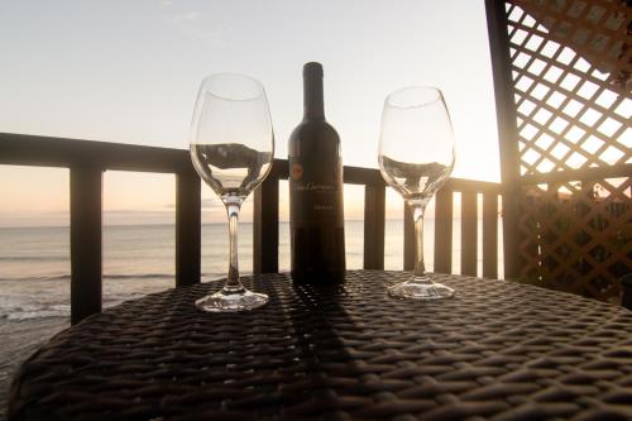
Query: How far is the spot at pixel (226, 87) to the wine glass stem at (233, 248)? In metres, please.
Result: About 0.179 m
Query: Which object has the greater depth, the wine glass at (233, 164) or the spot at pixel (305, 196)?
Result: The spot at pixel (305, 196)
Query: Tell me if the wine glass stem at (233, 248) is farther away than the dark glass wine bottle at (316, 191).
Result: No
Query: Say whether the bottle label sits closer to the lens than the wine glass base at (231, 301) does.
Result: No
Query: I need the actual distance from the dark glass wine bottle at (316, 191) to the wine glass base at (231, 301), not the on-screen one. In metres, please.
Result: About 0.177 m
Query: Between the bottle label at (316, 192) and the wine glass at (233, 164), how far is it? In metres, please.
Result: About 0.129 m
Query: depth from camera for the spot at pixel (248, 130)
In metres, please.
Result: About 0.512 m
Query: Estimate the distance between the camera and the spot at pixel (226, 87). In metres, please.
Result: About 0.519 m
